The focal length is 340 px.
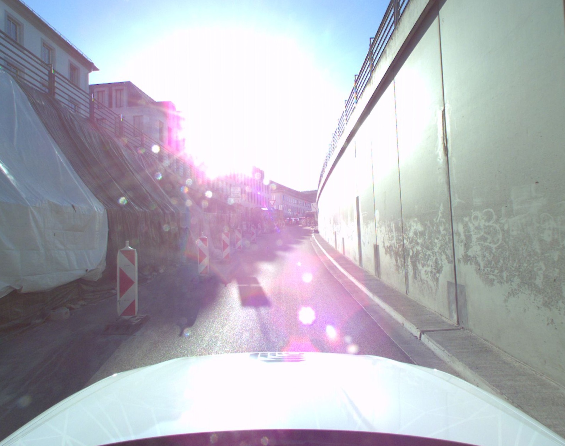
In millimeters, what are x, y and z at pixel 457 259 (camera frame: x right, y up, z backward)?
(2313, -480, -4592)

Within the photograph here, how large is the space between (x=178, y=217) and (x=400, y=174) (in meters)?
8.62

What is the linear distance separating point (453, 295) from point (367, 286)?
2867 mm

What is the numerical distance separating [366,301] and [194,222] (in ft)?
32.2

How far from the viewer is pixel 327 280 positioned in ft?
29.6

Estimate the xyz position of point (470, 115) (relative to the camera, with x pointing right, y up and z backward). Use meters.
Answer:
(2.23, 1.27, -4.12)

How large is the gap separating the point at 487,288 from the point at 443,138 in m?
2.09

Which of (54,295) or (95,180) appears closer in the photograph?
(54,295)

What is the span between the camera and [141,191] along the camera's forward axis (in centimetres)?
1079

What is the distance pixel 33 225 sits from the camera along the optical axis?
5184mm

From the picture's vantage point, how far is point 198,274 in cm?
949

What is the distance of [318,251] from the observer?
16550 millimetres

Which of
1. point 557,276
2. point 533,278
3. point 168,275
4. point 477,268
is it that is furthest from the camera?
point 168,275

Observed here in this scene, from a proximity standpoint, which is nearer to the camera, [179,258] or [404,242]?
[404,242]

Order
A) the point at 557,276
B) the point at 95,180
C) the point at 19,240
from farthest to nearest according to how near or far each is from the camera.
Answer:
the point at 95,180 > the point at 19,240 > the point at 557,276

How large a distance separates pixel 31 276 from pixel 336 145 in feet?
37.8

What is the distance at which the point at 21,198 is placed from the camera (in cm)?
508

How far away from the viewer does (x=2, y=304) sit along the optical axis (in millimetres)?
4741

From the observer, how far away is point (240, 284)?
28.1 ft

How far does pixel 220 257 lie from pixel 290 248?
201 inches

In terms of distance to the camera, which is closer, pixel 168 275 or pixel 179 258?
pixel 168 275

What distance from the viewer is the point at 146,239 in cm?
969

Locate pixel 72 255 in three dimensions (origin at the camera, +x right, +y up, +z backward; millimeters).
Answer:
(-3891, -586, -6186)
